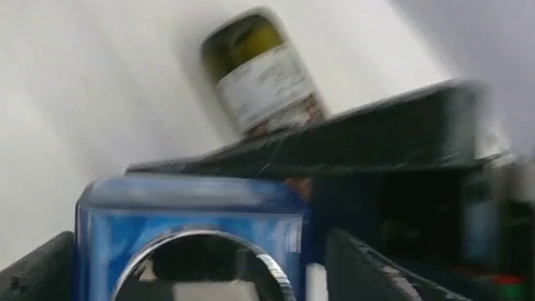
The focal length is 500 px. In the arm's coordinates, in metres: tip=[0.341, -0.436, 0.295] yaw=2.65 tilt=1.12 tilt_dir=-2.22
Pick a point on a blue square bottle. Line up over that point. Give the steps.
Blue square bottle: at (189, 241)
Where the gripper would land: (203, 242)
Error right in the picture ≈ -0.010 m
Error up in the picture ≈ -0.002 m
Picture right, in the arm's axes = (cos(yaw), sin(yaw)) = (cos(2.65), sin(2.65)) = (-0.882, 0.472)
Picture up, in the arm's axes = (-sin(yaw), cos(yaw)) = (-0.472, -0.882)
Move = error right · picture right + error up · picture up = -0.010 · (-0.882, 0.472) + (-0.002) · (-0.472, -0.882) = (0.010, -0.003) m
Target = tip + move = (0.341, -0.436) + (0.010, -0.003) = (0.351, -0.439) m
Distance to move = √(0.010² + (-0.003)²) = 0.010 m
Already lined up (within 0.02 m)? 0.010 < 0.02, so yes
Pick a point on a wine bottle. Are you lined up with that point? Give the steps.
Wine bottle: at (254, 67)
Where the gripper would land: (203, 242)
Error right in the picture ≈ 0.105 m
Error up in the picture ≈ 0.157 m
Picture right, in the arm's axes = (cos(yaw), sin(yaw)) = (cos(2.65), sin(2.65)) = (-0.882, 0.472)
Picture up, in the arm's axes = (-sin(yaw), cos(yaw)) = (-0.472, -0.882)
Move = error right · picture right + error up · picture up = 0.105 · (-0.882, 0.472) + 0.157 · (-0.472, -0.882) = (-0.167, -0.089) m
Target = tip + move = (0.341, -0.436) + (-0.167, -0.089) = (0.174, -0.525) m
Distance to move = √((-0.167)² + (-0.089)²) = 0.189 m
Lined up (within 0.02 m)? 0.189 ≥ 0.02, so no
